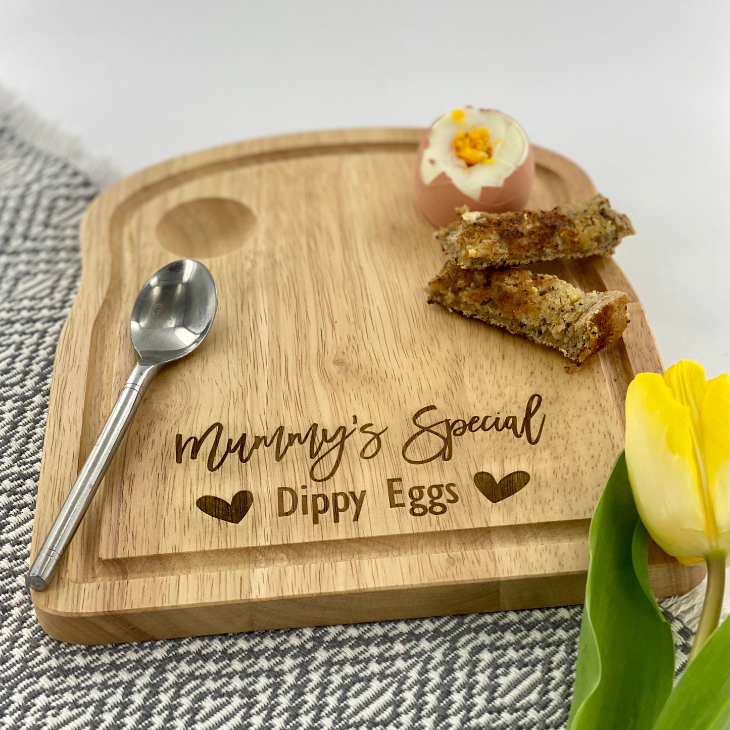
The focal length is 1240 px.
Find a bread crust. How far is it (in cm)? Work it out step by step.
Location: (535, 234)
Opposite edges: (441, 244), (631, 226)
Apparent span = sqrt((631 - 441)^2 + (244 - 226)^2) = 191 px
True span: about 7.0 cm
Distance from the camera = focal length * true span / apparent span = 1240 * 7.0 / 191 = 45.4 cm
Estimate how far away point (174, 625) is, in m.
0.392
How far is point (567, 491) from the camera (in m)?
0.403
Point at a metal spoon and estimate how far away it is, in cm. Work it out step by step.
Location: (157, 346)
Opposite edges: (34, 588), (198, 261)
Apparent span = sqrt((198 - 34)^2 + (588 - 261)^2) = 366 px
True span: about 13.2 cm
Distance from the camera = focal length * true span / apparent span = 1240 * 13.2 / 366 = 44.7 cm
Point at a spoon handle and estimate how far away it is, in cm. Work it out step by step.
Location: (89, 477)
Opposite edges: (34, 588), (148, 365)
Apparent span = sqrt((148 - 34)^2 + (588 - 365)^2) = 250 px
True span: about 8.1 cm
Distance from the camera = focal length * true span / apparent span = 1240 * 8.1 / 250 = 40.2 cm
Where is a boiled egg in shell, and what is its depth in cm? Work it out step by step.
Location: (474, 165)
Opposite edges: (415, 191), (528, 140)
Apparent span = sqrt((528 - 415)^2 + (191 - 140)^2) = 124 px
True span: about 4.8 cm
Distance from the camera = focal length * true span / apparent span = 1240 * 4.8 / 124 = 48.0 cm
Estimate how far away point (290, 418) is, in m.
0.428
